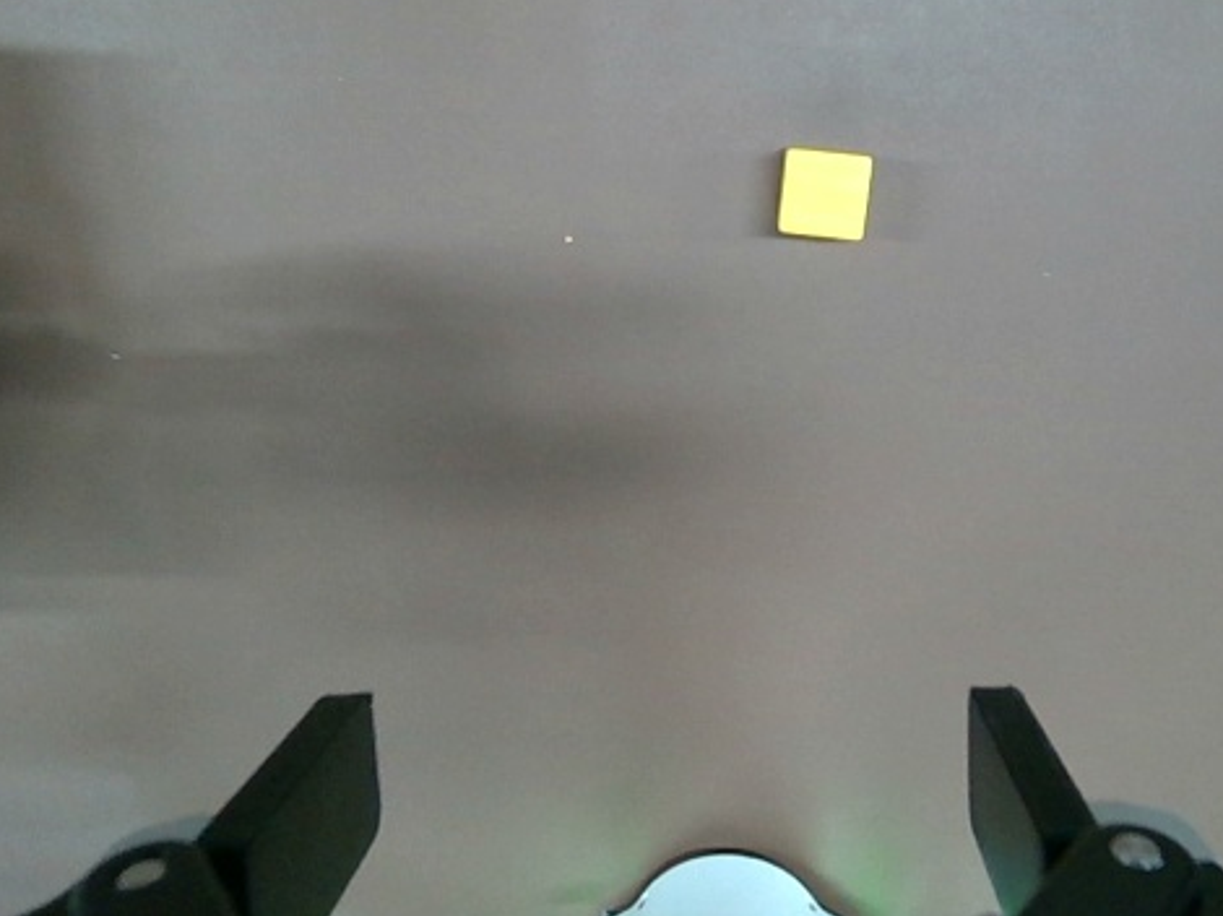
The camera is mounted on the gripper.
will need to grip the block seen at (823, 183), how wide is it My estimate is 51 millimeters.
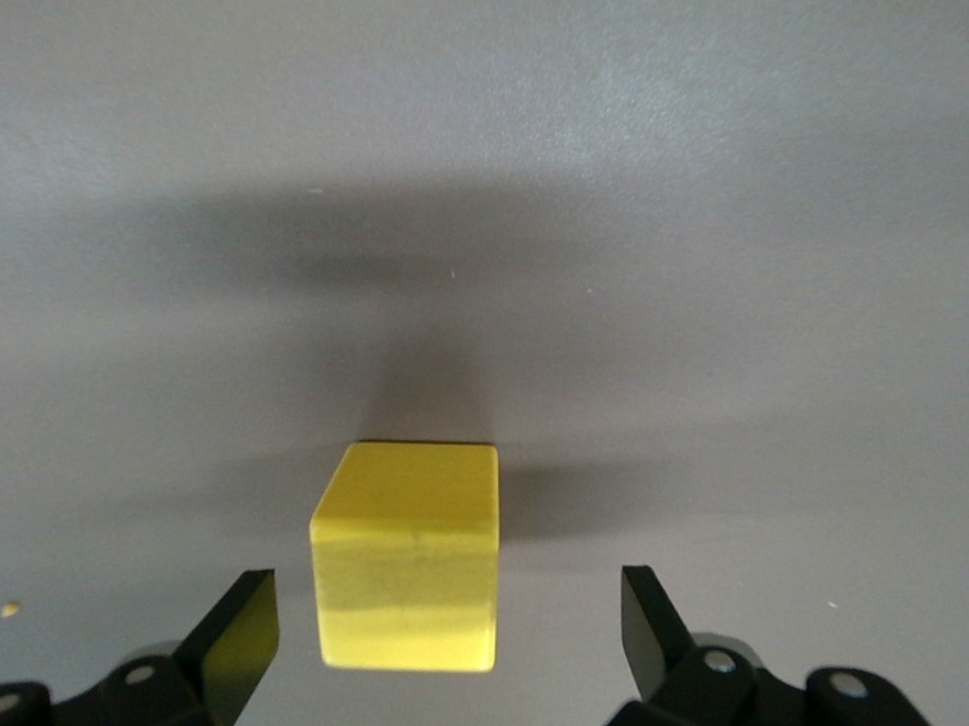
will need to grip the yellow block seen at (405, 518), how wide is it My estimate is 46 millimeters.
